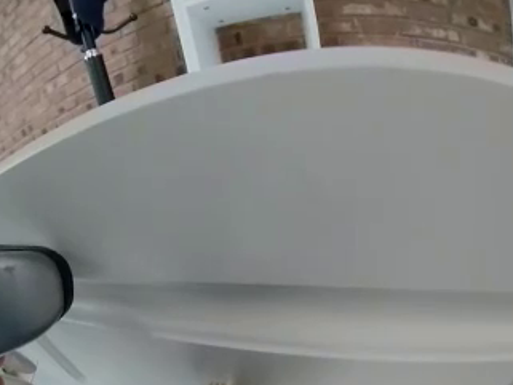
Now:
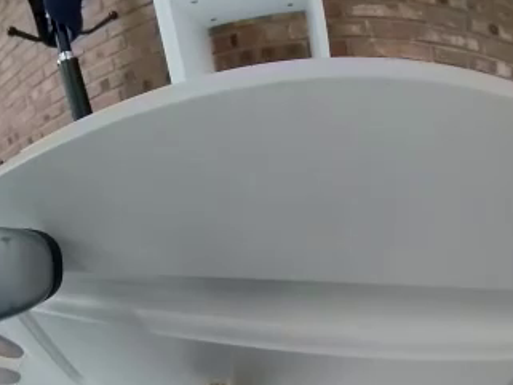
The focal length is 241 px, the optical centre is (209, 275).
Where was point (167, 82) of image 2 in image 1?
[175, 75]
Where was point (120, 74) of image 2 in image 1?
[133, 68]
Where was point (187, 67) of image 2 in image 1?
[202, 63]
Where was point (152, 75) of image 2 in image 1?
[163, 70]
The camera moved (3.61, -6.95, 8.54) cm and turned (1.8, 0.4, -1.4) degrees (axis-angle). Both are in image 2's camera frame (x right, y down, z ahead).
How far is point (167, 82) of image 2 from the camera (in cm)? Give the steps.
Same point in image 1: (175, 75)
Lens distortion: too large to triangulate
Depth ≈ 65.9 cm
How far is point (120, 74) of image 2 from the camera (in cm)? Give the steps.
Same point in image 1: (133, 68)
Lens distortion: too large to triangulate
Depth ≈ 67.1 cm
